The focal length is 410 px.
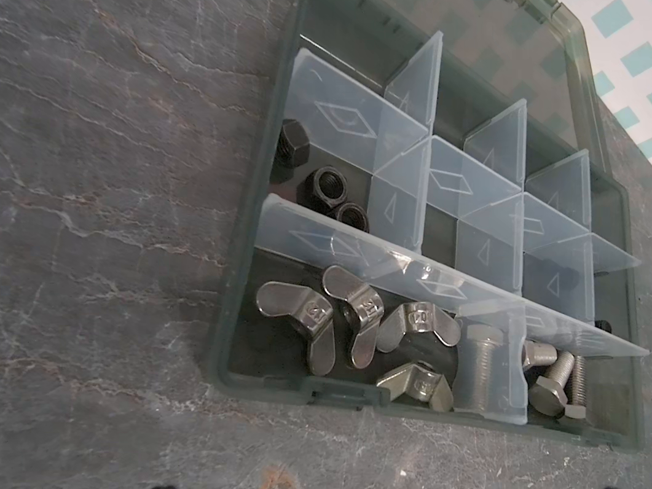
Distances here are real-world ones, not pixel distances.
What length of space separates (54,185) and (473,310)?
0.686 feet

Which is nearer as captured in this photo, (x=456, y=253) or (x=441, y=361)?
(x=441, y=361)

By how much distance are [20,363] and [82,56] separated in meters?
0.123

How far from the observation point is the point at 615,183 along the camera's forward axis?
1.044ft

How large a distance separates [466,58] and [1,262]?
1.066 ft

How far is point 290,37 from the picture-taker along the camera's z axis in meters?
0.197

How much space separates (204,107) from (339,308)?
0.379 ft

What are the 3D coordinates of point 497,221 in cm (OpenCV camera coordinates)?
(10.8, -1.3, 24.6)

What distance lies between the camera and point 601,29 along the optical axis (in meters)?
0.430

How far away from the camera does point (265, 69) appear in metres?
0.244

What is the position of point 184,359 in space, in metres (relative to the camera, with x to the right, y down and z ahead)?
(-0.060, 0.048, 0.187)

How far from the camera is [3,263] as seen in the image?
17.0cm

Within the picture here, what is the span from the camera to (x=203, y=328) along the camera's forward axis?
7.62 inches

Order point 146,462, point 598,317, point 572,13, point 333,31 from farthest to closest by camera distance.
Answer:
point 572,13, point 598,317, point 333,31, point 146,462

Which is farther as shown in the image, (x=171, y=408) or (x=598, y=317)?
(x=598, y=317)

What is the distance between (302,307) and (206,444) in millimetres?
69

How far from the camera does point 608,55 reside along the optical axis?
445 mm

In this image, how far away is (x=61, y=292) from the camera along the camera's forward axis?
0.175 meters

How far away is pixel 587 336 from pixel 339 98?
0.696 feet

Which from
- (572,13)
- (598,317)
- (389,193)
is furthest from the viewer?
(572,13)

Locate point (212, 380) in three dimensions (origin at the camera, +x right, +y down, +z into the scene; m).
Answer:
(-0.039, 0.045, 0.148)

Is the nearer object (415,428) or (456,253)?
(415,428)

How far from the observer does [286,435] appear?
197mm
